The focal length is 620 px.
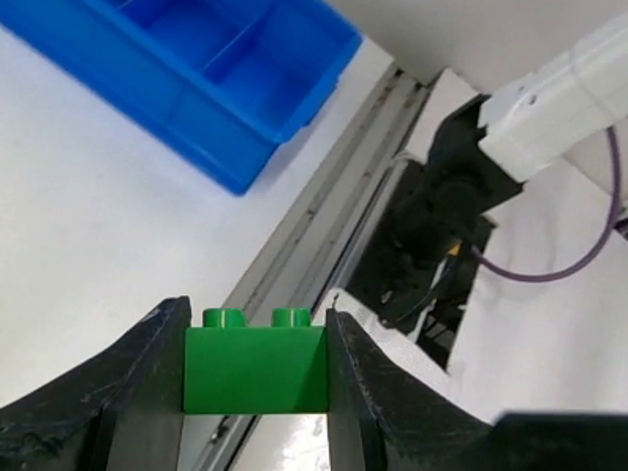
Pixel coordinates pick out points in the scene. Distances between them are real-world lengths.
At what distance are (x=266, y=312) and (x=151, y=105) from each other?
0.191 metres

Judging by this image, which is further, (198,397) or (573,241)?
(573,241)

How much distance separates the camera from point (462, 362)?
56.2 centimetres

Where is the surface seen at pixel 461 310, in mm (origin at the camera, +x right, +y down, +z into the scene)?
(139, 72, 596)

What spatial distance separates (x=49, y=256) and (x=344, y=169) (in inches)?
11.99

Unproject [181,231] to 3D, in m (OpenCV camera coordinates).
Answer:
(-0.105, -0.003, 0.487)

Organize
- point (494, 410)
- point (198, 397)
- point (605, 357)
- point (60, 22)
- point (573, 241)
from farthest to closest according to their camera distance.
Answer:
point (573, 241), point (605, 357), point (494, 410), point (60, 22), point (198, 397)

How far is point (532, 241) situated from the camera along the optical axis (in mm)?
697

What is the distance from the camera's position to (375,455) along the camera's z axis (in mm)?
64

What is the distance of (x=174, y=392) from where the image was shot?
0.120 m

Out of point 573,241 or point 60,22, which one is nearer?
point 60,22

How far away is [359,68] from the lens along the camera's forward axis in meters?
0.717

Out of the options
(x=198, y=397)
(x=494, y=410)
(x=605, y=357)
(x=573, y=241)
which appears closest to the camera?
(x=198, y=397)

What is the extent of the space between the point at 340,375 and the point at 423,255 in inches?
18.32

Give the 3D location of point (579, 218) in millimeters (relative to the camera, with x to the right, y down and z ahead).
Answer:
(321, -20, 766)

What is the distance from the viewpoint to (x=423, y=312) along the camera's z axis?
566mm

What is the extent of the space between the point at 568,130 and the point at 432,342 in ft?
0.720

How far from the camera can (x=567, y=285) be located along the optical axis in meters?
0.692

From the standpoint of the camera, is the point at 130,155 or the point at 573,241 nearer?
the point at 130,155

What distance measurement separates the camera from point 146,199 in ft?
1.592

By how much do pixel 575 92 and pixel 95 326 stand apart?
354 mm

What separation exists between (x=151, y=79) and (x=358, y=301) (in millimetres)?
245

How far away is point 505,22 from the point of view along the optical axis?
73.3cm
